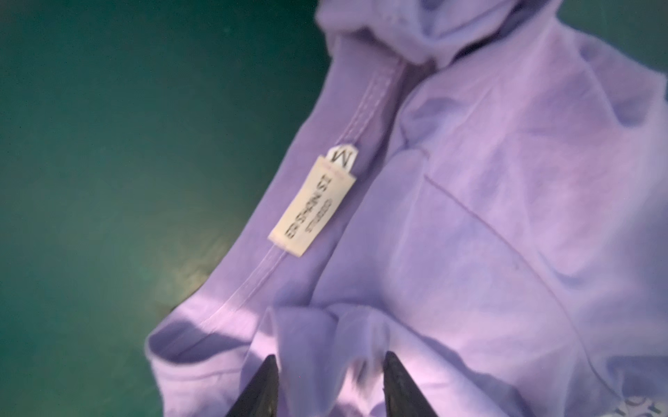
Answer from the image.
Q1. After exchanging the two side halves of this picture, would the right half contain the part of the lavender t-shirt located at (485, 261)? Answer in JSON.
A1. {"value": "no"}

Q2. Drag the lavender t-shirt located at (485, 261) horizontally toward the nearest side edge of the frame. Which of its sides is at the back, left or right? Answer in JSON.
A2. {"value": "left"}

